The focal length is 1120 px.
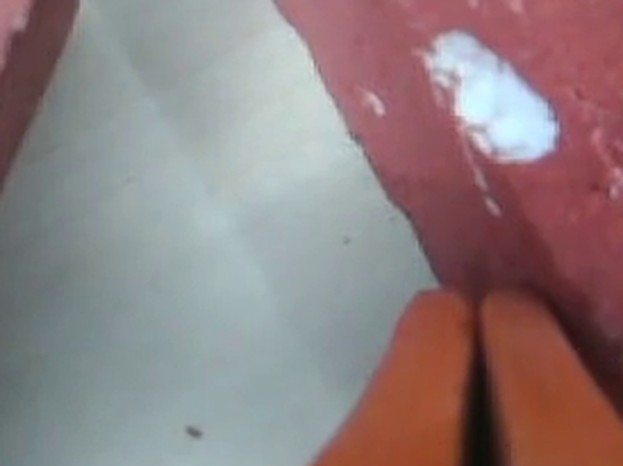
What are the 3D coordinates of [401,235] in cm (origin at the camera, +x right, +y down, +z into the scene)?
(1.2, 0.0, 15.4)

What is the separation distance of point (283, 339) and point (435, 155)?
0.137 feet

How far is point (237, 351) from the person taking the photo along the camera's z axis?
15.0cm

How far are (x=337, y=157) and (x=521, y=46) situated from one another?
52mm

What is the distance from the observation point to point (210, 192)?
149mm

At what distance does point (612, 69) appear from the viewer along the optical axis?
0.10 meters

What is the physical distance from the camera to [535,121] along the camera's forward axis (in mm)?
104

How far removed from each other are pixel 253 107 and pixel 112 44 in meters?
0.02

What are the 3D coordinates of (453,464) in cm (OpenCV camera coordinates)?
(1.1, 1.7, 8.6)

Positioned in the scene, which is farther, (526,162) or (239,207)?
(239,207)

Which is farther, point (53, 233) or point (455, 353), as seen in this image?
point (53, 233)

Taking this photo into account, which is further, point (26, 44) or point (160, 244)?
point (160, 244)

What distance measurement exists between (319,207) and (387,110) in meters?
0.03

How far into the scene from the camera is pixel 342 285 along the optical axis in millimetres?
153

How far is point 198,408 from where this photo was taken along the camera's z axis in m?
0.15

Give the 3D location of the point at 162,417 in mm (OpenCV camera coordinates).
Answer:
(-18, 22, 149)

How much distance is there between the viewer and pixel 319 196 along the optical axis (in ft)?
0.50

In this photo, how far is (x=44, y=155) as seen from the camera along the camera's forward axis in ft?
0.47

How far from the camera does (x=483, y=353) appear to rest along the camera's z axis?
10.2 cm

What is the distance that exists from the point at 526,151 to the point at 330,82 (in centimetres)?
4.6

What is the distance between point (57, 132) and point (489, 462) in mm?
72
